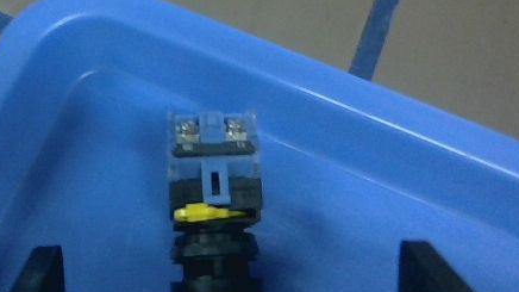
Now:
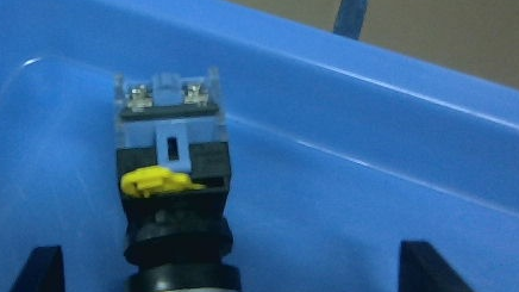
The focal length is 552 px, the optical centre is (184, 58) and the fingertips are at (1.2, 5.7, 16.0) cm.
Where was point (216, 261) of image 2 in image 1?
[245, 276]
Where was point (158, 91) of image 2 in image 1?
[204, 129]
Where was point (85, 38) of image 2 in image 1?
[137, 58]
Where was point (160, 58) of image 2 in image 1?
[204, 83]
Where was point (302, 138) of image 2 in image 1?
[322, 155]
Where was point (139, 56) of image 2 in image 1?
[186, 78]
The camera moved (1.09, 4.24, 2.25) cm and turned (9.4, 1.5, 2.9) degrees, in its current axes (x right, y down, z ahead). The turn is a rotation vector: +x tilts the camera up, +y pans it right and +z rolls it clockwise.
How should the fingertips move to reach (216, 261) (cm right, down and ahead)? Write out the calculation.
Same point in image 1: (245, 276)
Lens distortion: small
With the camera's turn undone = (245, 276) rotated by (-9.4, -1.5, -2.9) degrees = (249, 385)
Disparity in y = 385 − 261 = 124 px
Pixels from centre = 385 − 58 = 327 px
Depth = (focal length × move down − pixels from centre × move ahead) ÷ disparity = (552 × 4.24 − 327 × 2.25) ÷ 124 = (2340.48 − 735.75) ÷ 124 = 1604.73 ÷ 124 = 12.9 cm
Right of the camera = (x − centre x) × depth ÷ focal length = (216 − 184) × 12.9 ÷ 552 = 0.7 cm
Down from the camera = (y − centre y) × depth ÷ focal length = (261 − 58) × 12.9 ÷ 552 = 4.7 cm
Offset = (right, down, depth) − fingertips = (0.7, 4.7, 12.9) − (1.2, 5.7, 16.0) = (-0.5, -1.0, -3.1) cm
Is that point where the fingertips would close? maybe
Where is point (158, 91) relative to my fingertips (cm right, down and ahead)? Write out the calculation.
Same point in image 1: (204, 129)
Lens distortion: small
With the camera's turn undone = (204, 129) rotated by (-9.4, -1.5, -2.9) degrees = (196, 223)
Disparity in y = 223 − 91 = 132 px
Pixels from centre = 223 − 58 = 165 px
Depth = (focal length × move down − pixels from centre × move ahead) ÷ disparity = (552 × 4.24 − 165 × 2.25) ÷ 132 = (2340.48 − 371.25) ÷ 132 = 1969.23 ÷ 132 = 14.9 cm
Right of the camera = (x − centre x) × depth ÷ focal length = (158 − 184) × 14.9 ÷ 552 = -0.7 cm
Down from the camera = (y − centre y) × depth ÷ focal length = (91 − 58) × 14.9 ÷ 552 = 0.9 cm
Offset = (right, down, depth) − fingertips = (-0.7, 0.9, 14.9) − (1.2, 5.7, 16.0) = (-1.9, -4.8, -1.1) cm
Is that point where the fingertips would close? no
